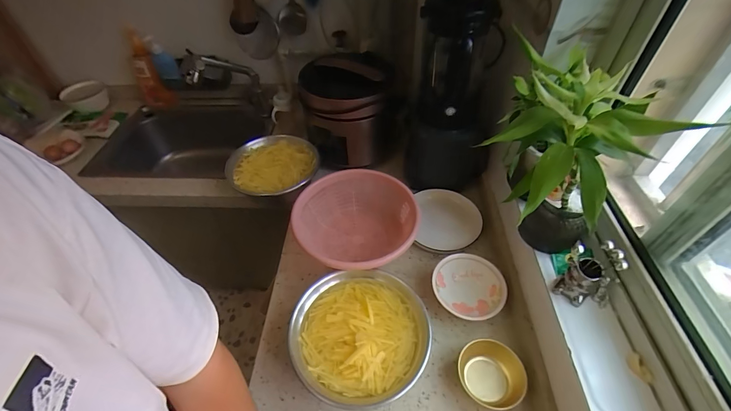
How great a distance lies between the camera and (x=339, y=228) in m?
0.862

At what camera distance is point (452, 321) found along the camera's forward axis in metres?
0.706

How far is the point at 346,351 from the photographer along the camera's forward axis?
0.603 meters

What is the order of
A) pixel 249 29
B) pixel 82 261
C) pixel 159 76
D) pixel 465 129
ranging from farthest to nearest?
pixel 159 76, pixel 249 29, pixel 465 129, pixel 82 261

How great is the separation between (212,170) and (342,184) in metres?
0.712

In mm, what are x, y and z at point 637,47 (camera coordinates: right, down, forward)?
(432, -251, 537)

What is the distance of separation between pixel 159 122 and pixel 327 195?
820 millimetres

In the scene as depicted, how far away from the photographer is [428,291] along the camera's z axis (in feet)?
2.462

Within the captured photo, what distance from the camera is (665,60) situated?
1.970ft

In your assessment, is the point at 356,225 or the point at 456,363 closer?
the point at 456,363

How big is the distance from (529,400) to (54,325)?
68.2 centimetres

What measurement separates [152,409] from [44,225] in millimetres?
221

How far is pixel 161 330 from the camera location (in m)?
0.314

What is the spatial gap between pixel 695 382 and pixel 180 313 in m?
0.634

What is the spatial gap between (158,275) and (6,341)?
0.409 feet

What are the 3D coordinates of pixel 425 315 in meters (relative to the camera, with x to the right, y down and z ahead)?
(0.114, 0.210, 0.643)

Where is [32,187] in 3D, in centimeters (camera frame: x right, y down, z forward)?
(-21.0, -1.1, 21.3)

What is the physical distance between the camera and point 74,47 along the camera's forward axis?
1.171 metres

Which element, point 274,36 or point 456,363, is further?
point 274,36

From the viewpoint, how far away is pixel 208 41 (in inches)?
41.65

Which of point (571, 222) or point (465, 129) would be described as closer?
point (571, 222)

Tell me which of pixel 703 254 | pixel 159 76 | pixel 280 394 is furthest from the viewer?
pixel 159 76

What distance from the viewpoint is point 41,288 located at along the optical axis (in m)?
0.209
